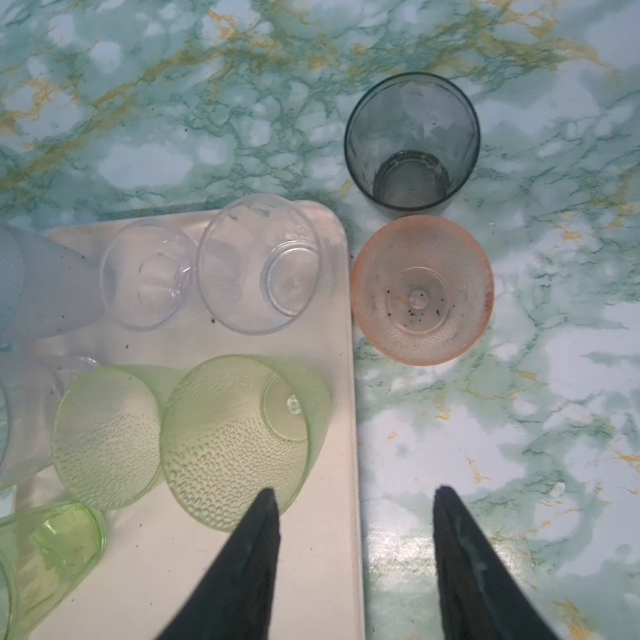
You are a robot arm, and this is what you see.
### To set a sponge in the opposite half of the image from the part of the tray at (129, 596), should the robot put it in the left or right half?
right

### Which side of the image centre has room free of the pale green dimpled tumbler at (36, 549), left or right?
right

